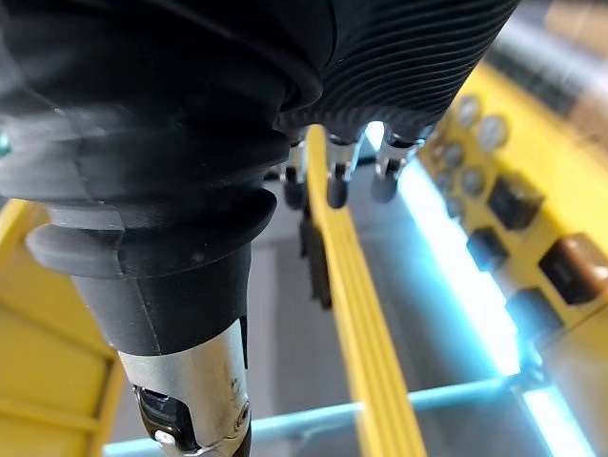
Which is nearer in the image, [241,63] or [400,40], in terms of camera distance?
[241,63]

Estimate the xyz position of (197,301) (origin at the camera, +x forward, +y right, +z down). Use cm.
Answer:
(7.5, -2.8, 2.0)

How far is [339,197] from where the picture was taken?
0.709 ft

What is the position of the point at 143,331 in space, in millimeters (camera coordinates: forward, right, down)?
(75, -43, 27)

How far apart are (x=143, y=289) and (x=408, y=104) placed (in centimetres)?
9.7

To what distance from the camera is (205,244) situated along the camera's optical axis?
0.063m

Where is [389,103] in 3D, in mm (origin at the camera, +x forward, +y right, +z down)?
(96, 27, -40)

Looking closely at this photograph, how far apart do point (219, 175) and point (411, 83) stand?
67 millimetres

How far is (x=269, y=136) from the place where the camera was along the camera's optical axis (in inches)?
2.60

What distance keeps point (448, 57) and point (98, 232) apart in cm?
9.8

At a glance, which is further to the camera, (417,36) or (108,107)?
(417,36)

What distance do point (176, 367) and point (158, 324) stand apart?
0.77 inches

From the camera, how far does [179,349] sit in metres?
0.082

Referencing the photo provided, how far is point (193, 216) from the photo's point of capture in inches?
2.46

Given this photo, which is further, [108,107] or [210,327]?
[210,327]

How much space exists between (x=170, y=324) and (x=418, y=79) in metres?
0.100

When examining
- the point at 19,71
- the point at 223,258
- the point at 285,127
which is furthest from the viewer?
the point at 285,127

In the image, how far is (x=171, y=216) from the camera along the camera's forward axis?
60 millimetres

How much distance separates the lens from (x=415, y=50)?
0.078 metres

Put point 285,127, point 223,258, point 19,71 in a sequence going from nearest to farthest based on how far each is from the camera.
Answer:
point 19,71
point 223,258
point 285,127

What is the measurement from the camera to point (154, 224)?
0.059 m

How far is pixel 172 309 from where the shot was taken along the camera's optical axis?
0.240 ft

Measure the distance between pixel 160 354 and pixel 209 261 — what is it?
0.037 meters
